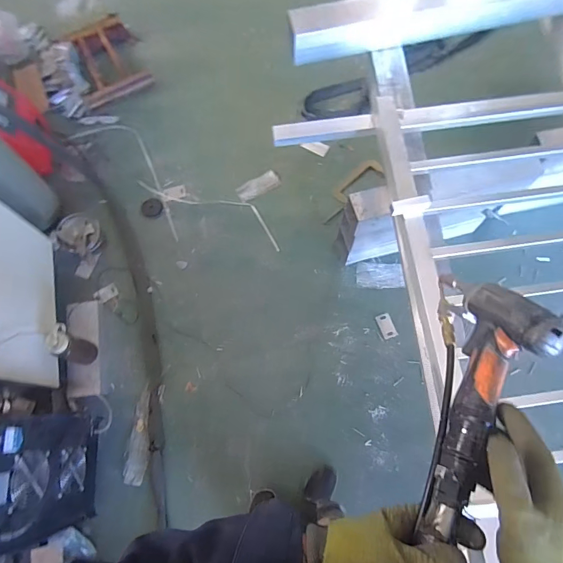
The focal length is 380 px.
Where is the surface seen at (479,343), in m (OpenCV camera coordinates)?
(0.215, 0.070, 0.408)

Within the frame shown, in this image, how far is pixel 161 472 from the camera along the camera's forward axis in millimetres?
1191

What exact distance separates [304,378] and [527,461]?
1.006 m

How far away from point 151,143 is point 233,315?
762 millimetres

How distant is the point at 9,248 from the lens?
3.549 ft

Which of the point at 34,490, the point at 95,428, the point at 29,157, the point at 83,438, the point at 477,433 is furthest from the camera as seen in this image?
the point at 29,157

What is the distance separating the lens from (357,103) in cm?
173.4

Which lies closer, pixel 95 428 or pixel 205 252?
pixel 95 428

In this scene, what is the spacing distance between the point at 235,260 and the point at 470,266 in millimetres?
912

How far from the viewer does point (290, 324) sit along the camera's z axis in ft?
4.543

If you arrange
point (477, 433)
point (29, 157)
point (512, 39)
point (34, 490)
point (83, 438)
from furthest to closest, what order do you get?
point (512, 39), point (29, 157), point (83, 438), point (34, 490), point (477, 433)

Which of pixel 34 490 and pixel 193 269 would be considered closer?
pixel 34 490

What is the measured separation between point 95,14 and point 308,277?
4.593 feet

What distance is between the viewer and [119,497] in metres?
1.166

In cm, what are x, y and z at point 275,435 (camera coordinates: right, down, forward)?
(-2.1, 54.3, 126.2)

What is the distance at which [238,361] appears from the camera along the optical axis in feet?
4.410

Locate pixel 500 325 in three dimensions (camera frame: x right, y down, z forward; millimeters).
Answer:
(225, 48, 389)

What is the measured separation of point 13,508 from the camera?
2.643ft

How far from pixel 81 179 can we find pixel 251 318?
798 millimetres

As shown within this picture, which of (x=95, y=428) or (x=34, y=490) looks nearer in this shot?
(x=34, y=490)

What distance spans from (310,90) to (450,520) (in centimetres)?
162.2

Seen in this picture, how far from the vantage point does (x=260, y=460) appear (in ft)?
4.022

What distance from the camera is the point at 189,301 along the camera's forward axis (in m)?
1.415
